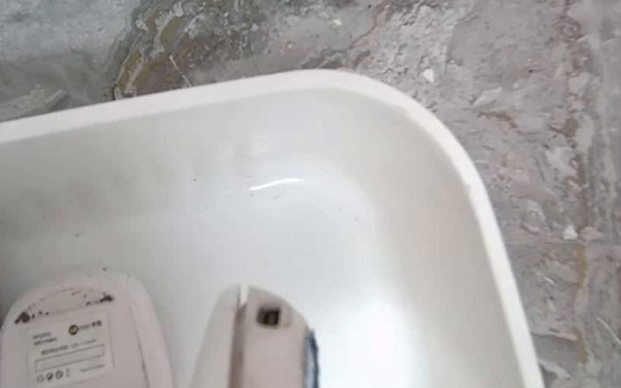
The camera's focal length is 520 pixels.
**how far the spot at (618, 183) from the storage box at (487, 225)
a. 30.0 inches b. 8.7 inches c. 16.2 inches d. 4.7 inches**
d

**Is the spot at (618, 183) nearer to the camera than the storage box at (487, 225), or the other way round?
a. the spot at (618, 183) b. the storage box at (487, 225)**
b

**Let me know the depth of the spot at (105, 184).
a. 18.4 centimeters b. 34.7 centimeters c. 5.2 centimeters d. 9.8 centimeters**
a

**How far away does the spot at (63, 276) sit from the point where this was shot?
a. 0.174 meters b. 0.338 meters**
a

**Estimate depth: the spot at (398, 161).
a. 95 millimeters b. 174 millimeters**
b

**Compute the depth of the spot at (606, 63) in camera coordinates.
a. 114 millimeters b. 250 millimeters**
b

